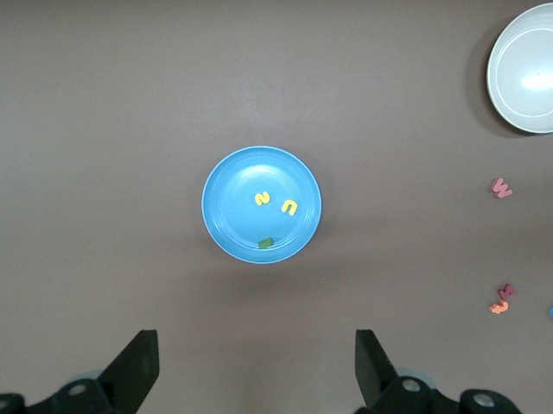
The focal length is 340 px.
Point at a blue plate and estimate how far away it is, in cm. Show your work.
Position in the image: (251, 226)
Edges: (202, 204), (320, 204)
Size in pixels = 320 − 202 = 118 px
True size ≈ 19.6 cm
Depth = focal length × true size / size in pixels = 340 × 19.6 / 118 = 56.5 cm
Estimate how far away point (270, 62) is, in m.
0.542
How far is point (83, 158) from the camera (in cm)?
56.0
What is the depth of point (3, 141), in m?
0.553
